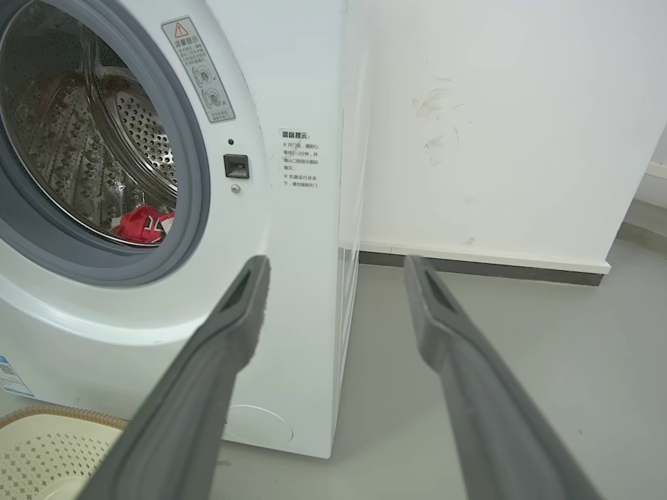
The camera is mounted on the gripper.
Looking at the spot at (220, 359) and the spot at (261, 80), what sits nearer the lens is the spot at (220, 359).
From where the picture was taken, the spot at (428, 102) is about 80.0 cm away.
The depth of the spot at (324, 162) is 28.7 cm.
